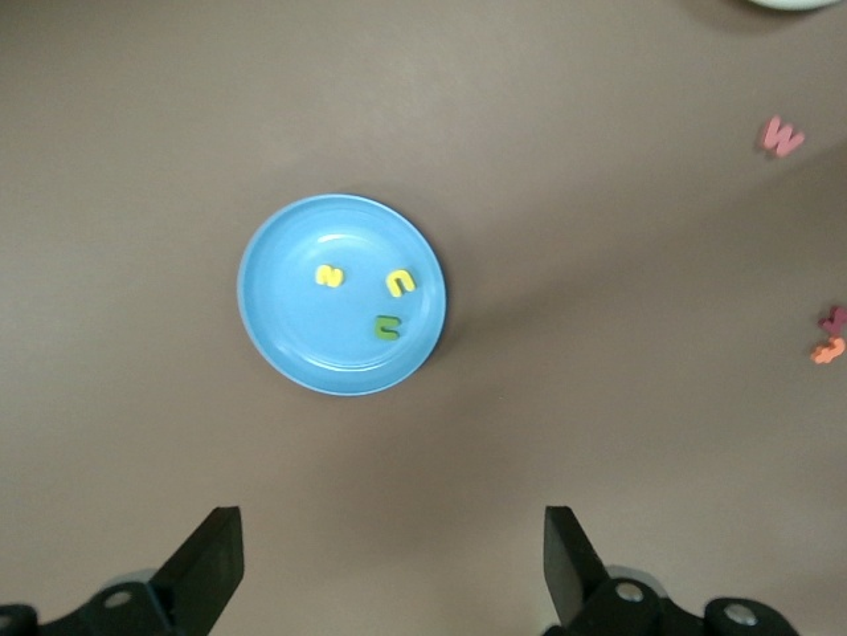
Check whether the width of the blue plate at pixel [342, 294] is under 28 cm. yes
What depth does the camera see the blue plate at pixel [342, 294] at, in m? Maybe 0.505 m.
